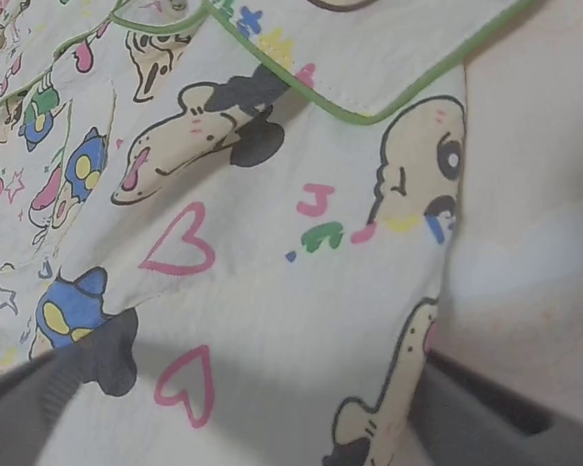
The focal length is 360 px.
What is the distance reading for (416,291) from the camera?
75 millimetres

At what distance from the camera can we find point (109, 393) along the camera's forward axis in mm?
102

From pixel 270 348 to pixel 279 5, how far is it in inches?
3.30

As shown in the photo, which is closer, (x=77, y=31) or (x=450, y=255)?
(x=450, y=255)

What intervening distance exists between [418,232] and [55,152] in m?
0.180

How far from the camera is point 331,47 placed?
7.9 centimetres

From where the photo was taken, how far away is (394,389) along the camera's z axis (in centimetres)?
7.4

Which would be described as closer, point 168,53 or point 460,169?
point 460,169

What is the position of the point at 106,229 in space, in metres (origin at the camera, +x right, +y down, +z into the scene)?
(-0.054, 0.000, 0.097)

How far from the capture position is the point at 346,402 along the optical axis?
0.076 m

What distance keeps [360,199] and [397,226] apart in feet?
0.035

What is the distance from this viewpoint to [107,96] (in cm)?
14.7

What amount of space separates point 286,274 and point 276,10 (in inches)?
2.58

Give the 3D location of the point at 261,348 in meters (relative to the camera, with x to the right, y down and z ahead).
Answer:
(-0.007, 0.028, 0.086)

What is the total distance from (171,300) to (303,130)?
0.059 metres

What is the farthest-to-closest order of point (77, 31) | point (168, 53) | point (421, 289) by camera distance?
point (77, 31) > point (168, 53) > point (421, 289)

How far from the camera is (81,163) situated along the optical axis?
0.481ft

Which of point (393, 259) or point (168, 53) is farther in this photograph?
point (168, 53)

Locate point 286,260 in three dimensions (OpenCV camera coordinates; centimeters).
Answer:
(-0.1, 0.7, 8.7)

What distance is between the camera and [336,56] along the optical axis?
80 millimetres

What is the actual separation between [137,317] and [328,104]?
8.0 centimetres

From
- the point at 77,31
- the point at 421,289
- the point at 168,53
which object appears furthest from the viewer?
the point at 77,31

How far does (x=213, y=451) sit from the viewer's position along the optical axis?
8.6 cm
